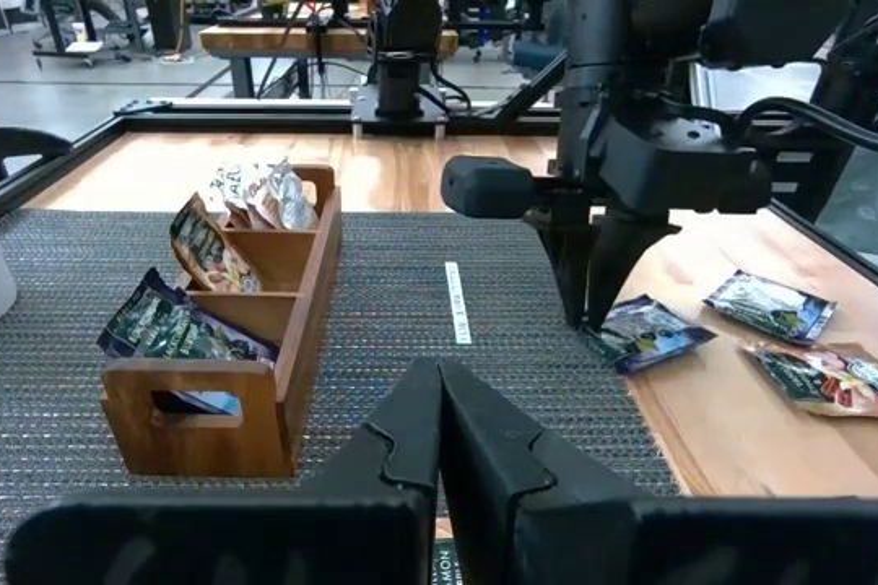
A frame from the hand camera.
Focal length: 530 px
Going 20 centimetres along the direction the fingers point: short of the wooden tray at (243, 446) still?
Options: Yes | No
No
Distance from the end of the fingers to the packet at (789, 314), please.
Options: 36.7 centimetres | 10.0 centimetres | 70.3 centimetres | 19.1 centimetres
36.7 centimetres
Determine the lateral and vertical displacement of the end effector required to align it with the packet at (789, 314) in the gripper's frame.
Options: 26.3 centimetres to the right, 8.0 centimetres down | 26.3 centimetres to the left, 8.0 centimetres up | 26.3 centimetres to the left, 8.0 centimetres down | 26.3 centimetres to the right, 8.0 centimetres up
26.3 centimetres to the right, 8.0 centimetres down
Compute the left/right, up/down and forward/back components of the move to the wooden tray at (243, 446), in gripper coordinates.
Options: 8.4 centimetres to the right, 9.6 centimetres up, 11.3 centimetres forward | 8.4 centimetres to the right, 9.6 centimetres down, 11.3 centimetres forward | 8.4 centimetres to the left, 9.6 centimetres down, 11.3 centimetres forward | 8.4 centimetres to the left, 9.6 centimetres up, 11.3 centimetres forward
8.4 centimetres to the left, 9.6 centimetres down, 11.3 centimetres forward
